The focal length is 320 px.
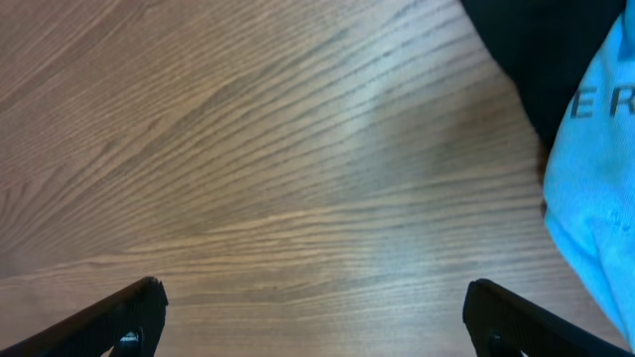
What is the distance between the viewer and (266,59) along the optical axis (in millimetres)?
245

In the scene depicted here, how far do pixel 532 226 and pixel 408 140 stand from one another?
0.337 ft

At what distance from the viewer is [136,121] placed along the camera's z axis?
1.022ft

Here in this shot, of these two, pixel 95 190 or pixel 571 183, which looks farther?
pixel 95 190

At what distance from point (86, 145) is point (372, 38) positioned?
32.2 cm

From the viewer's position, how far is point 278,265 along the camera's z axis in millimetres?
309

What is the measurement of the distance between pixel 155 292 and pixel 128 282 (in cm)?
38.3

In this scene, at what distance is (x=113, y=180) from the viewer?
0.351 metres

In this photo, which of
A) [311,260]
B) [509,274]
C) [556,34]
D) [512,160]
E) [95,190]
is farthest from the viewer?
[95,190]

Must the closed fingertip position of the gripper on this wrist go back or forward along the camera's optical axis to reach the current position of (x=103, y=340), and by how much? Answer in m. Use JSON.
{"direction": "back", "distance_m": 0.026}

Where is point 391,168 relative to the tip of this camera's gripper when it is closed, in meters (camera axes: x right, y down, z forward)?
(0.057, -0.041, 0.145)

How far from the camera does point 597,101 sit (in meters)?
0.158

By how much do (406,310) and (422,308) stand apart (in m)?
0.014

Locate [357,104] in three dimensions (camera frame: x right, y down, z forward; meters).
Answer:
(0.031, -0.052, 0.233)

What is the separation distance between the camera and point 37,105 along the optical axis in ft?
1.163

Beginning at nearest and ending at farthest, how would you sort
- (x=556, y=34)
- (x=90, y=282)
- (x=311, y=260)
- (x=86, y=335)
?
(x=86, y=335) < (x=556, y=34) < (x=311, y=260) < (x=90, y=282)

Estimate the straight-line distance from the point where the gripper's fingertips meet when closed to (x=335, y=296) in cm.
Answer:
21.7

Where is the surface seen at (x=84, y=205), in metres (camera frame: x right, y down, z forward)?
(-0.277, 0.035, 0.385)

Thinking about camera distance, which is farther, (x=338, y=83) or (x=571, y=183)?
(x=338, y=83)

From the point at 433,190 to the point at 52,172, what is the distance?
1.415 feet

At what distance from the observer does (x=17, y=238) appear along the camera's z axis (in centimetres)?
46.6

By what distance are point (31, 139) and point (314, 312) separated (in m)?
0.385

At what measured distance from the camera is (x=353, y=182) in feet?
0.835

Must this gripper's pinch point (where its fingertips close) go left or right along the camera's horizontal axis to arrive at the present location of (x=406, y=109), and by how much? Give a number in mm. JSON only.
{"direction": "right", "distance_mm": 64}

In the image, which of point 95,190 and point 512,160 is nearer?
point 512,160

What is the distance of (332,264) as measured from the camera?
287 millimetres

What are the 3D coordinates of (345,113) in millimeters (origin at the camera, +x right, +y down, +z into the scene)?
(23, -47, 238)
